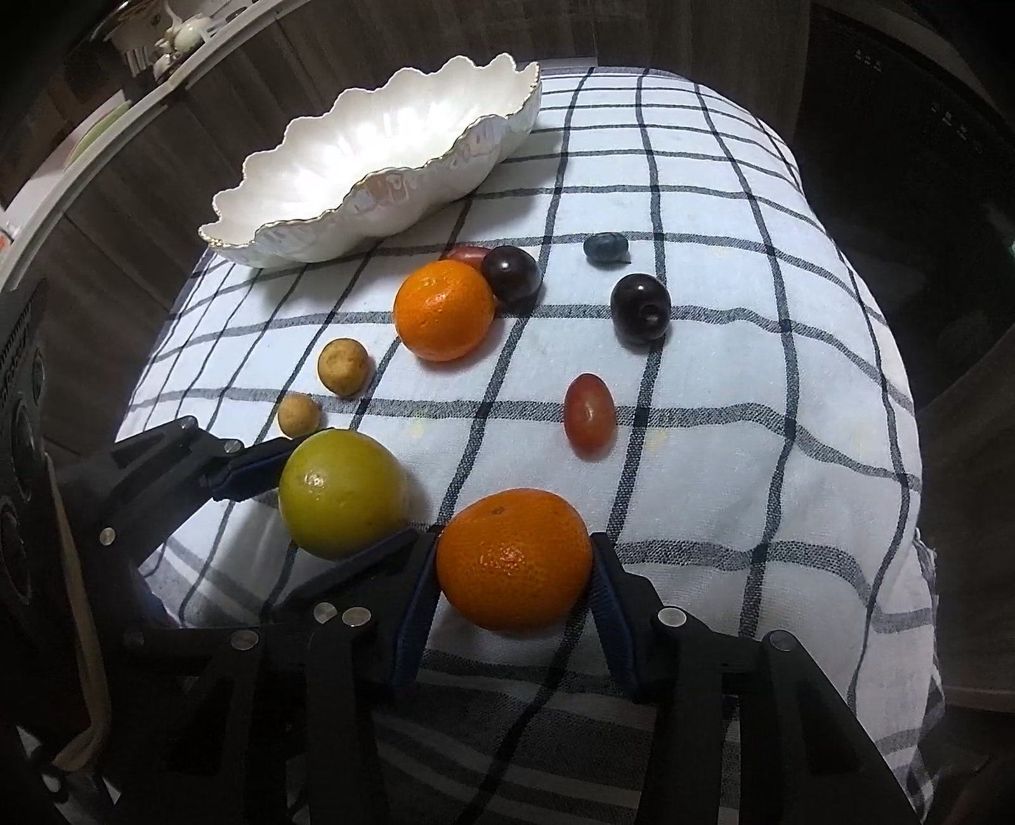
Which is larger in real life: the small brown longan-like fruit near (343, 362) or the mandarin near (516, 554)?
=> mandarin
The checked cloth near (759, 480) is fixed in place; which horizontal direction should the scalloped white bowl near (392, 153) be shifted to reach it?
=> right
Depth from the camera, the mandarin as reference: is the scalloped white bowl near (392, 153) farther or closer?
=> farther
